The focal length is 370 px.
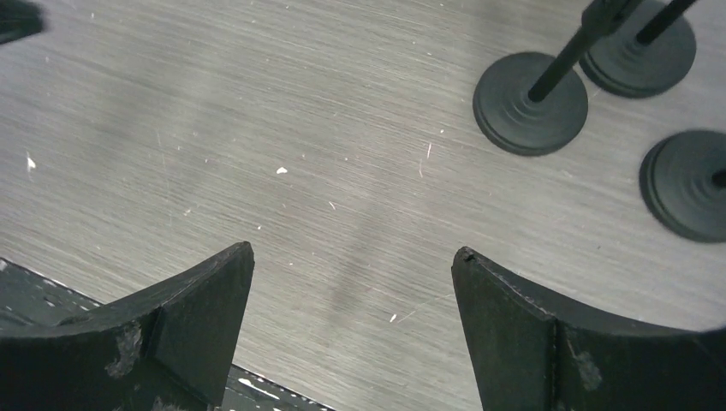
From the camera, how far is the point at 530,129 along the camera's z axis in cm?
36.1

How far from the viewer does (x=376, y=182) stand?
0.377 metres

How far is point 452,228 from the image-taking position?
1.192 ft

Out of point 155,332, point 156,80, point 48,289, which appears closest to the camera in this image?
point 155,332

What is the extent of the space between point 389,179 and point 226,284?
0.890 ft

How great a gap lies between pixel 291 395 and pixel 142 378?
0.297m

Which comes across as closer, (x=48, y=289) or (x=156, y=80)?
(x=48, y=289)

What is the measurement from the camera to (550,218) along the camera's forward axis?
0.360 m

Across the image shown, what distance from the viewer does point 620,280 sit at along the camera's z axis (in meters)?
0.346

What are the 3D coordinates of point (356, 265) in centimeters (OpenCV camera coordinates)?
(-0.2, 5.3, 36.1)

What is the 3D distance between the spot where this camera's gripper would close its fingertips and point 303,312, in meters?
0.226

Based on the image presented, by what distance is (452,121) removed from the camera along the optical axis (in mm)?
386

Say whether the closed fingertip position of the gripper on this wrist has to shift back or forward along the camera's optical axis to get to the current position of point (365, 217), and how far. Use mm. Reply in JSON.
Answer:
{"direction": "forward", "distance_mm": 221}

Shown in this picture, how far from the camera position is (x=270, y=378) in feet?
1.127

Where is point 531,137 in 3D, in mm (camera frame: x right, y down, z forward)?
(169, -72, 361)

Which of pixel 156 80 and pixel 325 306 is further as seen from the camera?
pixel 156 80

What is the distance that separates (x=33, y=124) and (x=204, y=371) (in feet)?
1.525

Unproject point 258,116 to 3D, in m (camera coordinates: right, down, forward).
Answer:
(-0.108, -0.102, 0.398)

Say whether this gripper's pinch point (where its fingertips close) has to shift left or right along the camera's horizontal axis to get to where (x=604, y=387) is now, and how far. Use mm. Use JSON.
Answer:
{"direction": "right", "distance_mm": 43}

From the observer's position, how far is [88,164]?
39.7 cm

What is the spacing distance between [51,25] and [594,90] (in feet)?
2.038

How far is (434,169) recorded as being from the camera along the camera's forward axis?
37.7 cm

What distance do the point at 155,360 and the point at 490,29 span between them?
1.450 ft

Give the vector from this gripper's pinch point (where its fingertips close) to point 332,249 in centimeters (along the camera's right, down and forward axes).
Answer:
(-2.2, 2.1, 21.6)

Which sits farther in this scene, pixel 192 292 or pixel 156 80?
pixel 156 80

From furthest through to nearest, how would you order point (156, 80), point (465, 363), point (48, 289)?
point (156, 80)
point (48, 289)
point (465, 363)

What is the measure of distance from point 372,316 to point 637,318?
24.4 cm
